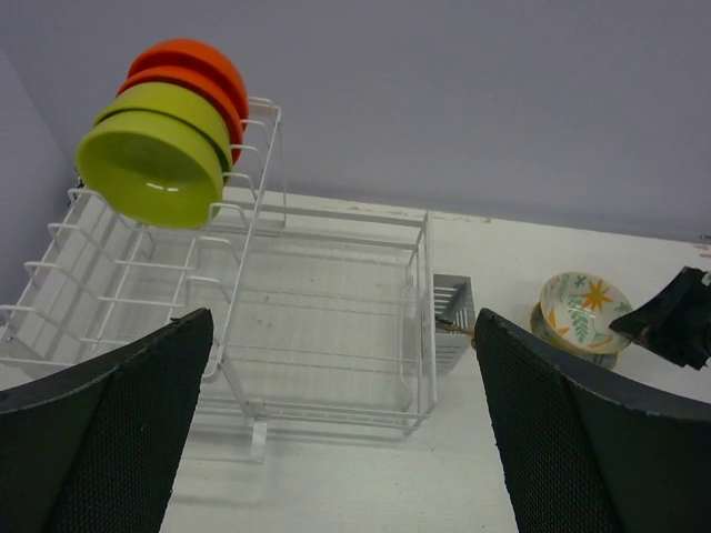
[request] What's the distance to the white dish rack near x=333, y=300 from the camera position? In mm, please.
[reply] 629 mm
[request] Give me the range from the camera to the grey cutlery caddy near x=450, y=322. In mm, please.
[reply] 515 mm
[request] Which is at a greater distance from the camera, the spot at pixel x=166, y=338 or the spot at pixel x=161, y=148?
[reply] The spot at pixel x=161, y=148
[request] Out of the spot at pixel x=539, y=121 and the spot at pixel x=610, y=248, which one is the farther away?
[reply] The spot at pixel x=610, y=248
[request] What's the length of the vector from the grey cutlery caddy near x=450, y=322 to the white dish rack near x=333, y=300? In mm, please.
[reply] 186 mm
